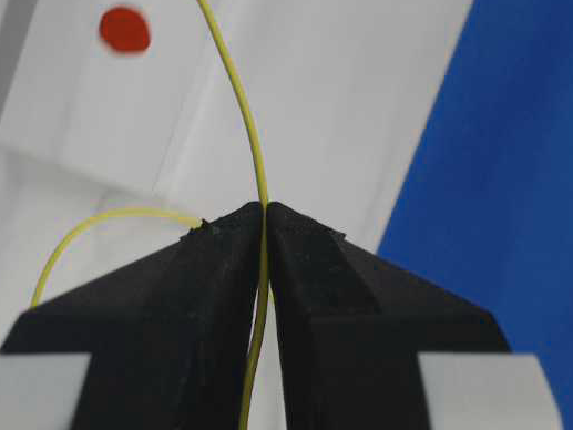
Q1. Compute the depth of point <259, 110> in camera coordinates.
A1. Somewhere near 10.3 in.

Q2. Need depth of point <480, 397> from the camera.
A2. Its depth is about 2.7 in.

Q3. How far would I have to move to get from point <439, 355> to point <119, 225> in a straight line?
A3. I'd say 7.8 in.

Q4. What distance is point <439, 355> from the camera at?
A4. About 2.9 in.

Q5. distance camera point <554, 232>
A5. Somewhere near 11.7 in.

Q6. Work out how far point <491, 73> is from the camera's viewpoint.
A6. 11.0 in or so.

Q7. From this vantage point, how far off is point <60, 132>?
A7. Around 9.2 in.

